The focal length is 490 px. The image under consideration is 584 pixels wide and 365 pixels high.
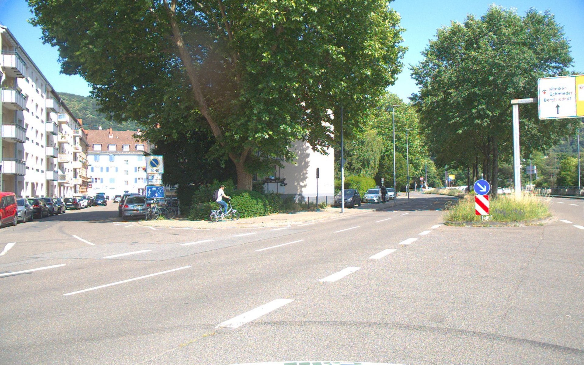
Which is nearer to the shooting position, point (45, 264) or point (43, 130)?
point (45, 264)

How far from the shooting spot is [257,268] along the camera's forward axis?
9.51m

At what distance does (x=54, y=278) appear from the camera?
363 inches

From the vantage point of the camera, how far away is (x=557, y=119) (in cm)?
2973

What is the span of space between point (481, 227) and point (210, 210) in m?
14.5

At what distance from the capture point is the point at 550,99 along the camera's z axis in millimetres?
28042

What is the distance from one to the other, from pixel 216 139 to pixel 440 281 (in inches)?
1138

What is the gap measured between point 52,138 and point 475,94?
55097mm

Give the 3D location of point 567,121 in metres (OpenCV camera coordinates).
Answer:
(18.47, -3.79, 33.57)

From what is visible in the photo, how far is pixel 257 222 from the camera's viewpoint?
80.5 ft

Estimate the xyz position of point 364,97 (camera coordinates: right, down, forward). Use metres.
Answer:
(4.68, -5.45, 34.05)

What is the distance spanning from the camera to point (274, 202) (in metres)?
30.3

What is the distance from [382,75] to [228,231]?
1355 cm

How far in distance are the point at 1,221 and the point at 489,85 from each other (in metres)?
30.1

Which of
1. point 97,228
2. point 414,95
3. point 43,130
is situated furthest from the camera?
point 43,130

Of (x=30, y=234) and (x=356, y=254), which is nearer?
(x=356, y=254)

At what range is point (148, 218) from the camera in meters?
29.0

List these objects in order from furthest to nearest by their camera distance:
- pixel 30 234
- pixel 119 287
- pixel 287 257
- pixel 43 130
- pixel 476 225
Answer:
pixel 43 130 > pixel 30 234 > pixel 476 225 > pixel 287 257 > pixel 119 287

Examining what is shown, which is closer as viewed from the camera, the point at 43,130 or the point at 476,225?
the point at 476,225

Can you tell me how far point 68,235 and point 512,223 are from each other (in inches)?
680

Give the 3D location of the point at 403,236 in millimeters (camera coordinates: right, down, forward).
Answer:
(3342, 1685, 15373)

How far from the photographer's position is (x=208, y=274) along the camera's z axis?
359 inches

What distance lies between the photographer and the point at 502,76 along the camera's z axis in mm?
29367
